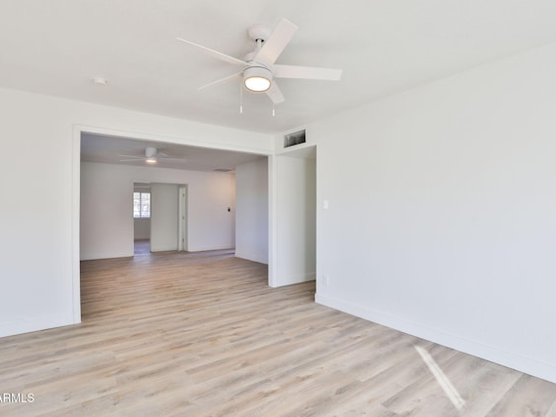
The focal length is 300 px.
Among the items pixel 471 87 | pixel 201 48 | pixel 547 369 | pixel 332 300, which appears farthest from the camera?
pixel 332 300

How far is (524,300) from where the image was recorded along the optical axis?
2.37 metres

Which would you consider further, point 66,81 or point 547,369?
point 66,81

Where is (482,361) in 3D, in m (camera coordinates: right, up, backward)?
(1.72, -1.29, -2.52)

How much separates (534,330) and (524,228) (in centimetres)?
80

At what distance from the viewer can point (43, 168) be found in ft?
10.6

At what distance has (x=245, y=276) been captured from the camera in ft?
18.6

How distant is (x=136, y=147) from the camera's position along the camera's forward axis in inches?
235

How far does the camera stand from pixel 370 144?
3.51 metres

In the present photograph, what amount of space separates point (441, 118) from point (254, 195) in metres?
5.03

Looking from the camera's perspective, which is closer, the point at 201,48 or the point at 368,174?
the point at 201,48

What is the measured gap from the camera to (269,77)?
7.03 feet

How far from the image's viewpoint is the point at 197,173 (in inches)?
355

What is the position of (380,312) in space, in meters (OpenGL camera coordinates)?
(1.16, -1.18, -3.39)

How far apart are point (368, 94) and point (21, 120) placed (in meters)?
3.67

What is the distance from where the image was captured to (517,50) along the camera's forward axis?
2345 millimetres

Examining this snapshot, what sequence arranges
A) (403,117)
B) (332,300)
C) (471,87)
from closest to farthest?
(471,87) < (403,117) < (332,300)

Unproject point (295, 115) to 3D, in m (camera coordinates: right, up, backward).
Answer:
(0.23, 1.23, -3.95)

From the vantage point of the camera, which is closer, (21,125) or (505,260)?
(505,260)

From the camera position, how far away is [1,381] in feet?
7.28

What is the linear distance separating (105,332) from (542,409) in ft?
12.1

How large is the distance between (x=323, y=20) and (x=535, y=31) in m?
1.51

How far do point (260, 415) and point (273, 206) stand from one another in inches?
132
